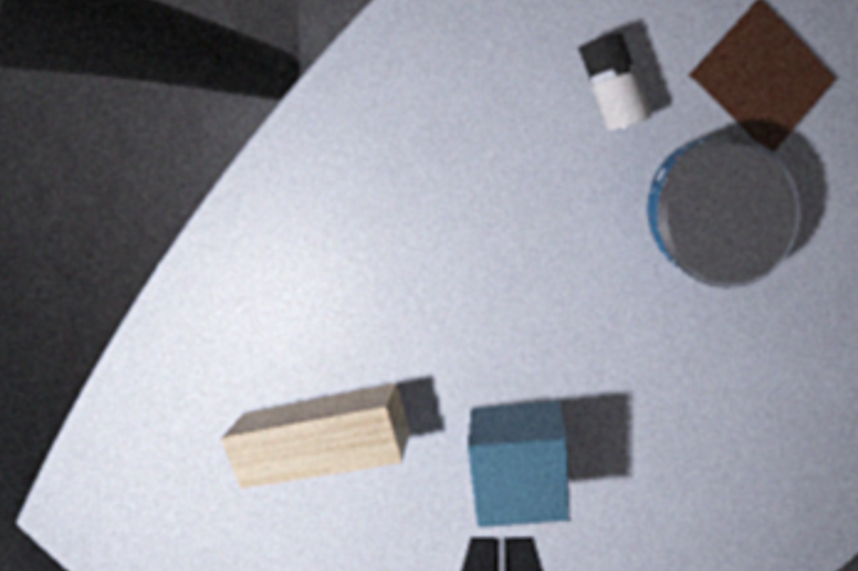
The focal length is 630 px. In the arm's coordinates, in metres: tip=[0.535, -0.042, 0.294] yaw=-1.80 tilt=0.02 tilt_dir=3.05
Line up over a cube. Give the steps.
Cube: pixel (518, 463)
Where the gripper would land: (499, 329)
Offset right in the image: about 0.009 m
Offset up in the image: about -0.062 m
Image right, in the arm's axes = (cos(yaw), sin(yaw)) = (cos(-1.80), sin(-1.80)) = (-0.227, -0.974)
Image up, in the arm's axes = (-sin(yaw), cos(yaw)) = (0.974, -0.227)
Move = offset right * image right + offset up * image up = 0.009 * (-0.227, -0.974) + (-0.062) * (0.974, -0.227) = (-0.062, 0.005) m
New position = tip + move = (0.535, -0.042) + (-0.062, 0.005) = (0.473, -0.037) m
Length of the move = sqrt((-0.062)^2 + 0.005^2) = 0.062 m
Lined up already (within 0.02 m)? 0.062 >= 0.02, so no
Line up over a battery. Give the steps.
Battery: pixel (614, 80)
Where the gripper would land: (499, 329)
Offset right in the image: about 0.062 m
Offset up in the image: about 0.145 m
Image right, in the arm's axes = (cos(yaw), sin(yaw)) = (cos(-1.80), sin(-1.80)) = (-0.227, -0.974)
Image up, in the arm's axes = (-sin(yaw), cos(yaw)) = (0.974, -0.227)
Move = offset right * image right + offset up * image up = 0.062 * (-0.227, -0.974) + 0.145 * (0.974, -0.227) = (0.127, -0.093) m
New position = tip + move = (0.535, -0.042) + (0.127, -0.093) = (0.662, -0.135) m
Length of the move = sqrt(0.127^2 + (-0.093)^2) = 0.157 m
Lined up already (within 0.02 m)? 0.157 >= 0.02, so no
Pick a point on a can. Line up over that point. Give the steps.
Can: pixel (723, 211)
Where the gripper would land: (499, 329)
Offset right in the image: about 0.121 m
Offset up in the image: about 0.076 m
Image right, in the arm's axes = (cos(yaw), sin(yaw)) = (cos(-1.80), sin(-1.80)) = (-0.227, -0.974)
Image up, in the arm's axes = (-sin(yaw), cos(yaw)) = (0.974, -0.227)
Move = offset right * image right + offset up * image up = 0.121 * (-0.227, -0.974) + 0.076 * (0.974, -0.227) = (0.047, -0.135) m
New position = tip + move = (0.535, -0.042) + (0.047, -0.135) = (0.582, -0.177) m
Length of the move = sqrt(0.047^2 + (-0.135)^2) = 0.143 m
Lined up already (within 0.02 m)? 0.143 >= 0.02, so no
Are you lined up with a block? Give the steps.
Block: pixel (317, 436)
Where the gripper would land: (499, 329)
Offset right in the image: about -0.107 m
Offset up in the image: about -0.052 m
Image right, in the arm's axes = (cos(yaw), sin(yaw)) = (cos(-1.80), sin(-1.80)) = (-0.227, -0.974)
Image up, in the arm's axes = (-sin(yaw), cos(yaw)) = (0.974, -0.227)
Move = offset right * image right + offset up * image up = -0.107 * (-0.227, -0.974) + (-0.052) * (0.974, -0.227) = (-0.026, 0.116) m
New position = tip + move = (0.535, -0.042) + (-0.026, 0.116) = (0.509, 0.074) m
Length of the move = sqrt((-0.026)^2 + 0.116^2) = 0.119 m
Lined up (within 0.02 m)? 0.119 >= 0.02, so no
